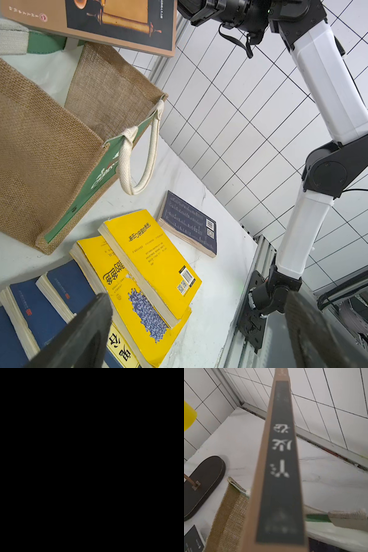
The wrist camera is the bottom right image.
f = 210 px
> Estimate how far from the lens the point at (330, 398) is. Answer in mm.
Approximately 446 mm.
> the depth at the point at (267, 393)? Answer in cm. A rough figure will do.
Around 66 cm.
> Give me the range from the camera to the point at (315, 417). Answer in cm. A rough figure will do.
Roughly 56 cm from the viewpoint.
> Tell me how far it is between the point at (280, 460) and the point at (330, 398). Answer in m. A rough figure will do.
The distance is about 0.40 m.
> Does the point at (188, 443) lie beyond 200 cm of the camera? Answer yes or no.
No.
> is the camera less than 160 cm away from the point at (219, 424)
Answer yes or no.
Yes.
